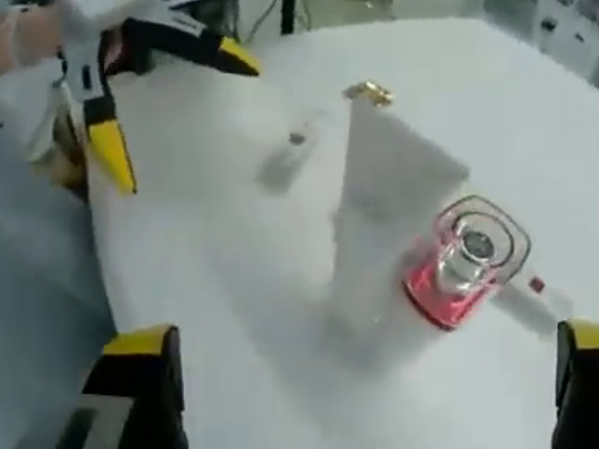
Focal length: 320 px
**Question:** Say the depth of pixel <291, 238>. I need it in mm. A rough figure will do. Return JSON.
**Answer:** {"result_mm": 313}

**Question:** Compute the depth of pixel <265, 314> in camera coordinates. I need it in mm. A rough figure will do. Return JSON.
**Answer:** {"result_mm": 268}

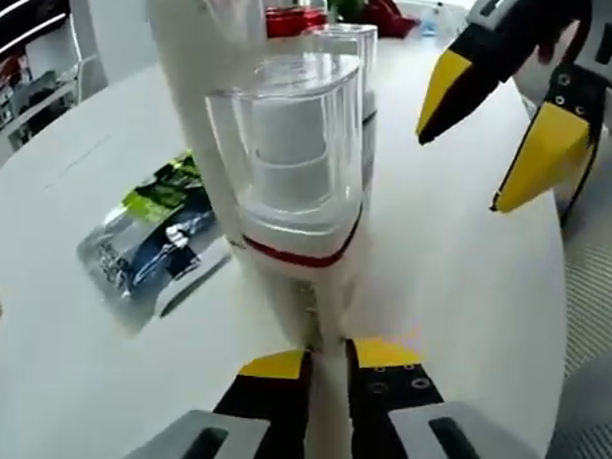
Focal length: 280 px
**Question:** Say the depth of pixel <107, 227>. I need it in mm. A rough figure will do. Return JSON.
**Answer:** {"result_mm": 201}

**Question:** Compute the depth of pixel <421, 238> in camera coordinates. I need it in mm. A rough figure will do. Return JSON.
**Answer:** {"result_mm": 170}

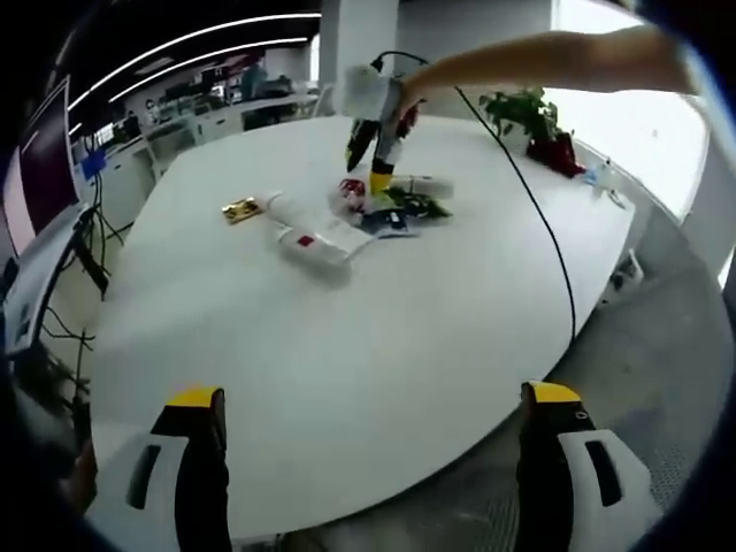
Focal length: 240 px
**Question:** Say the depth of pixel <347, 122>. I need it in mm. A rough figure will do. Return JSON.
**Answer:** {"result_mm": 838}

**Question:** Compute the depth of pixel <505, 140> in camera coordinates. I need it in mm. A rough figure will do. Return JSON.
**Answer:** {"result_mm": 808}

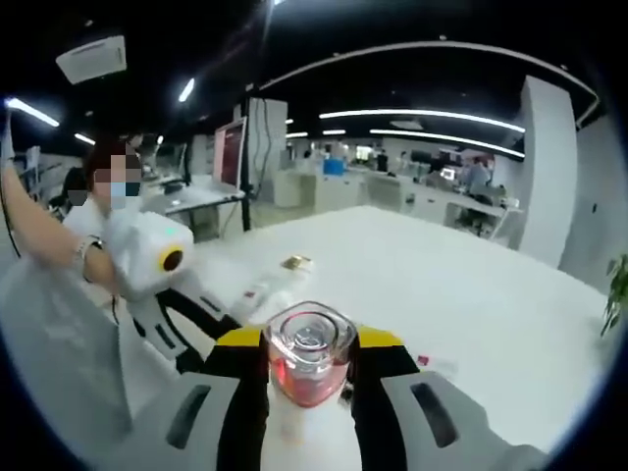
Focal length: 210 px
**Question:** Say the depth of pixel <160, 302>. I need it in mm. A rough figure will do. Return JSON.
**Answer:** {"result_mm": 152}

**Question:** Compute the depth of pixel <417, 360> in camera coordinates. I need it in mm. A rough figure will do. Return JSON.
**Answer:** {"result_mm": 200}

